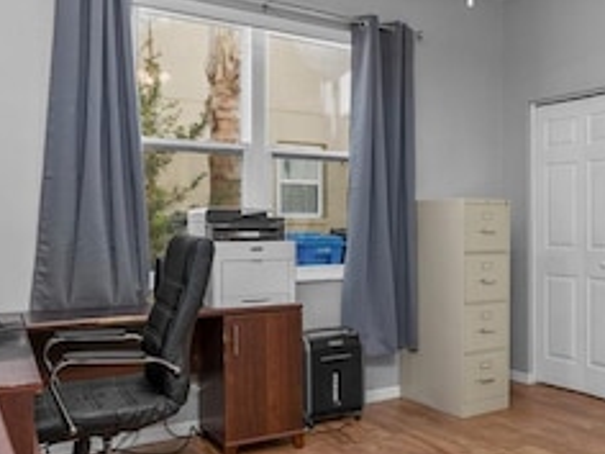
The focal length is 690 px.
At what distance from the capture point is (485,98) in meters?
4.84

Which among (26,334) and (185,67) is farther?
(185,67)

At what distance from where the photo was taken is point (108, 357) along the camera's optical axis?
273 cm

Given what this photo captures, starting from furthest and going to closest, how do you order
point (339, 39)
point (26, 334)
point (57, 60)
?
point (339, 39), point (57, 60), point (26, 334)

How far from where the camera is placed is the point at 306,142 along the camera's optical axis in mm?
4374

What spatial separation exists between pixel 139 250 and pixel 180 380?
1189 mm

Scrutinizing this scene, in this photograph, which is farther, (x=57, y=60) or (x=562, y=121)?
(x=562, y=121)

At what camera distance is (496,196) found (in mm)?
4890

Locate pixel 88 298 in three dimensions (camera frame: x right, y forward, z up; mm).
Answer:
(-948, 3656, -342)

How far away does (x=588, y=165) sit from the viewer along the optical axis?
4194mm

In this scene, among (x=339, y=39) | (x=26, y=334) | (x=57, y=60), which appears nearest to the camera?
(x=26, y=334)

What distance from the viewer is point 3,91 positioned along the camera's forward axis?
12.0ft

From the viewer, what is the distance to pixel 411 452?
3.38 meters

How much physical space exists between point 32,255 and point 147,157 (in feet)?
2.45

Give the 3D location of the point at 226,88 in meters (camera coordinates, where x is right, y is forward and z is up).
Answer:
(-0.37, 4.18, 0.79)

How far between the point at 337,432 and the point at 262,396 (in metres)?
0.54

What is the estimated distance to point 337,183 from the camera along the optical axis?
446 cm

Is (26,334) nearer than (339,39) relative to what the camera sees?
Yes

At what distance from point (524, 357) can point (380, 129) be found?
1.91m

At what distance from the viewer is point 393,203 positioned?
4.32 m

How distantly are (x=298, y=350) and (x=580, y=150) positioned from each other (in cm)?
224

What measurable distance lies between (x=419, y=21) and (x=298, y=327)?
2.26 metres

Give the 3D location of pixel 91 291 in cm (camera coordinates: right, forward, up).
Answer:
(-94, 365, -31)
